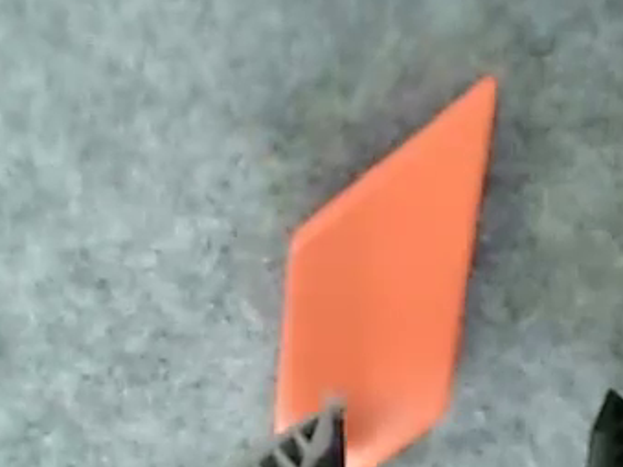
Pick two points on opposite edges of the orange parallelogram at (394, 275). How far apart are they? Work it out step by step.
Actual span ≈ 2.5 cm
Endpoints: (288, 259), (466, 286)
Span in pixels = √((466 − 288)² + (286 − 259)²) = 180 px
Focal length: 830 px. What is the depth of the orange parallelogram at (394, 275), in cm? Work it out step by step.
Distance = focal length × actual span ÷ span in pixels = 830 × 2.5 ÷ 180 = 11.5 cm
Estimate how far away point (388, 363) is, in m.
0.120
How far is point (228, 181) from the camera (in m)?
0.117
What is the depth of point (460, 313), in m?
0.118
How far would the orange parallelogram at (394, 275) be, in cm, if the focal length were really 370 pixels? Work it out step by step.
Distance = focal length × actual span ÷ span in pixels = 370 × 2.5 ÷ 180 = 5.1 cm
